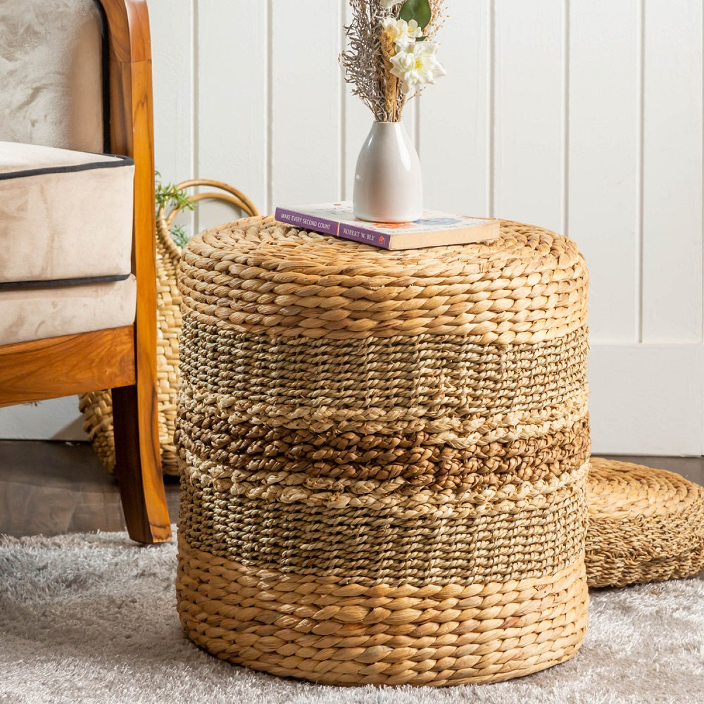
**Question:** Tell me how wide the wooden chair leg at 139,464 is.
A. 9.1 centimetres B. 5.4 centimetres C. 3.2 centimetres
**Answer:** B

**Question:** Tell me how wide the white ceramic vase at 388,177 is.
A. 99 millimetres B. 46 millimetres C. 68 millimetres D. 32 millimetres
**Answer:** C

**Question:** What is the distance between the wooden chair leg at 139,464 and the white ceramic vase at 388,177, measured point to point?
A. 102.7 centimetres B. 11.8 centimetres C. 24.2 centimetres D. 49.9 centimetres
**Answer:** D

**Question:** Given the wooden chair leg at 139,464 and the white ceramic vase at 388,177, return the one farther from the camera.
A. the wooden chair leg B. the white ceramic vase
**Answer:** A

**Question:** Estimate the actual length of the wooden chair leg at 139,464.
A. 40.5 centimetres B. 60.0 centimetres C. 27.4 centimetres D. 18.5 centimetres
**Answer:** D

